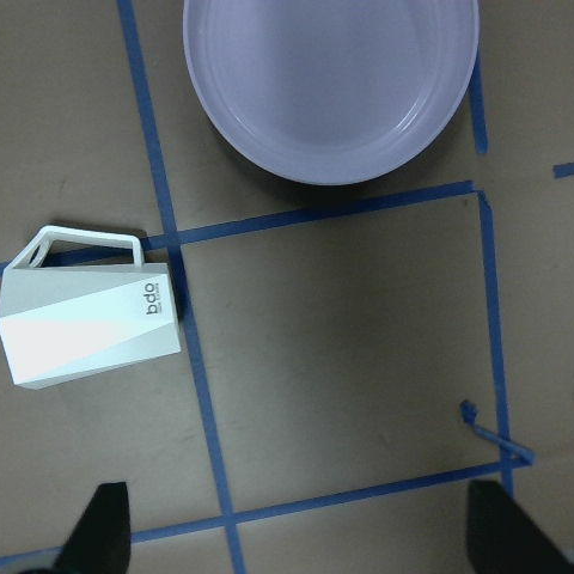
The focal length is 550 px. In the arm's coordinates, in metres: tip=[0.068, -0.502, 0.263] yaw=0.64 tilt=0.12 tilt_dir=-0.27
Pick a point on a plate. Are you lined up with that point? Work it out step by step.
Plate: at (328, 90)
Spot straight below the gripper: (247, 293)
Offset right in the picture: about 0.059 m
Offset up in the picture: about 0.147 m
Picture right, in the arm's axes = (cos(yaw), sin(yaw)) = (cos(0.64), sin(0.64)) = (0.802, 0.597)
Picture up, in the arm's axes = (-sin(yaw), cos(yaw)) = (-0.597, 0.802)
Move = offset right * picture right + offset up * picture up = 0.059 * (0.802, 0.597) + 0.147 * (-0.597, 0.802) = (-0.040, 0.153) m
Target = tip + move = (0.068, -0.502) + (-0.040, 0.153) = (0.028, -0.349) m
Length of the move = sqrt((-0.040)^2 + 0.153^2) = 0.158 m
Lined up (within 0.02 m)? 0.158 >= 0.02, so no
